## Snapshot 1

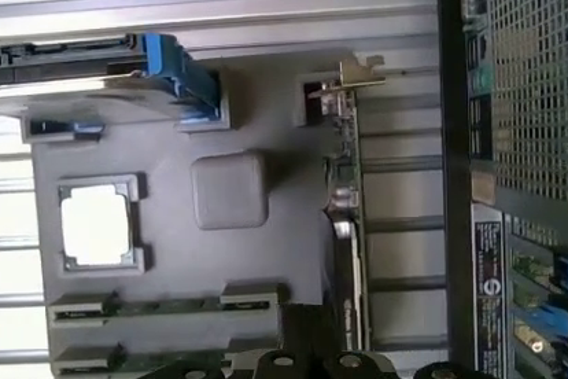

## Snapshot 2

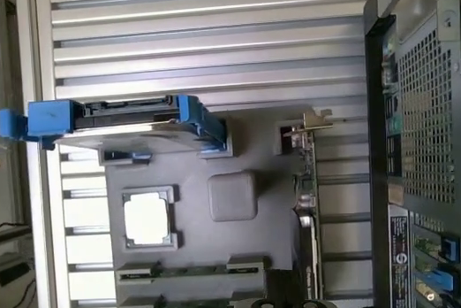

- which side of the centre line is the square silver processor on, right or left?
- Left.
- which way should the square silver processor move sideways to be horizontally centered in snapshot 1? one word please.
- Right.
